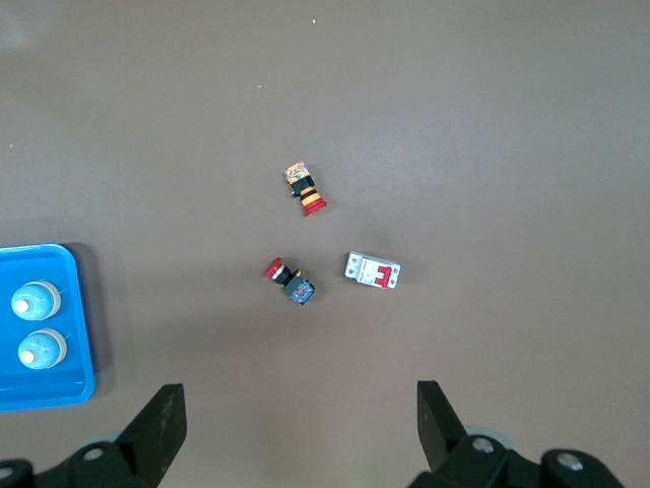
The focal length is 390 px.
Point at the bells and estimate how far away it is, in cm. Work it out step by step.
Location: (34, 302)
Edge pixels: (36, 281), (36, 320)
Apparent span = 320 - 281 = 39 px
Real span ~ 6.2 cm
Depth = focal length * real span / apparent span = 390 * 6.2 / 39 = 62.0 cm
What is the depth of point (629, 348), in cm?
64.1
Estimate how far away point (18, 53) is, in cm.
60.4
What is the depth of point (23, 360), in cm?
60.9
